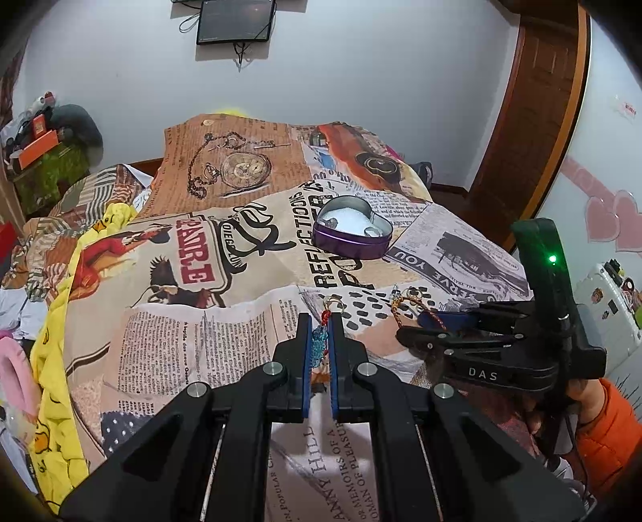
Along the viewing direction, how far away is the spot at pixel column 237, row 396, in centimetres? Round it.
about 6 centimetres

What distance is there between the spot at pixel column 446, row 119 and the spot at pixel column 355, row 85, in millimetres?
about 805 millimetres

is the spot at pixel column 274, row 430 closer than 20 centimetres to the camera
yes

